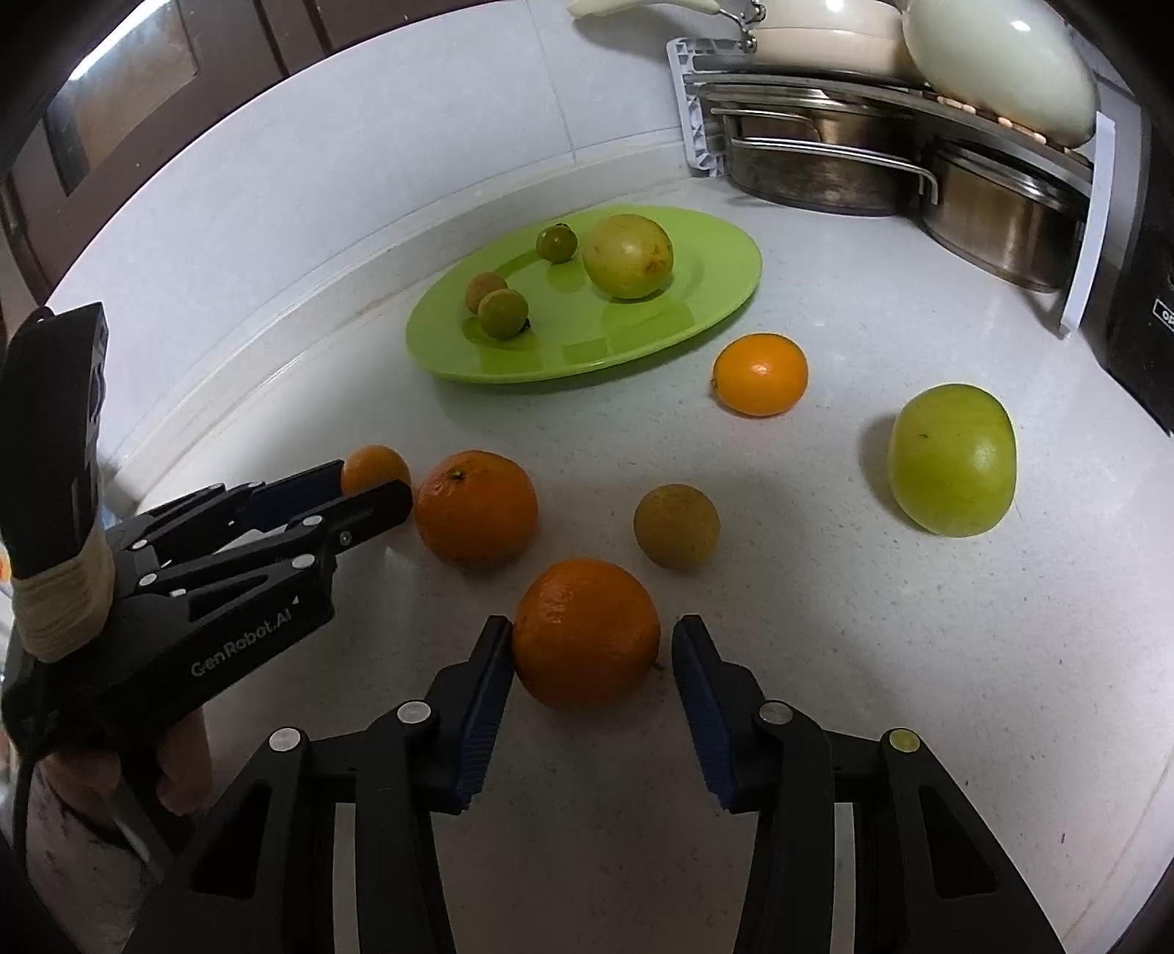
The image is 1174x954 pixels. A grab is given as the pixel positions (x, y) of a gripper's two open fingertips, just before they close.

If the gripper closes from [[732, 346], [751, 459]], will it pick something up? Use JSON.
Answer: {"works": true}

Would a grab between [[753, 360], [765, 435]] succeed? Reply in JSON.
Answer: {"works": true}

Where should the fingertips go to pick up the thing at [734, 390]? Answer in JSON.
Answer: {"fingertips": [[684, 391], [834, 403]]}

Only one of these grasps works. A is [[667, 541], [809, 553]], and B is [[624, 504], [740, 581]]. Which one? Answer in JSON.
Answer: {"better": "B", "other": "finger_hits_object"}

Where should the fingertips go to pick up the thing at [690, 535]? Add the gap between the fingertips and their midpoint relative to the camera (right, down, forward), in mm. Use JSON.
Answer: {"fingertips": [[604, 550], [752, 532]], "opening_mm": 49, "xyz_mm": [27, 12, 142]}

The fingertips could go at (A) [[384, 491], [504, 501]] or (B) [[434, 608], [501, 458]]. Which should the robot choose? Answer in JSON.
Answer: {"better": "B", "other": "finger_hits_object"}

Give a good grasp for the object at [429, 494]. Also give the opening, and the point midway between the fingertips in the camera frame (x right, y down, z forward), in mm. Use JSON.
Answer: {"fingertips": [[420, 583], [561, 476]], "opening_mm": 64, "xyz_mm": [-37, 9, 158]}

